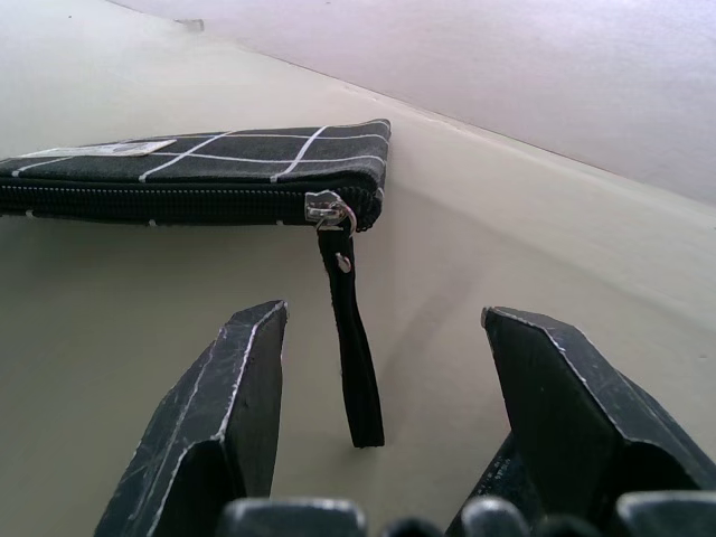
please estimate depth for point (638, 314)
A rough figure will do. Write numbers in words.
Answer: five inches
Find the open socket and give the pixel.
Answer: no open socket visible
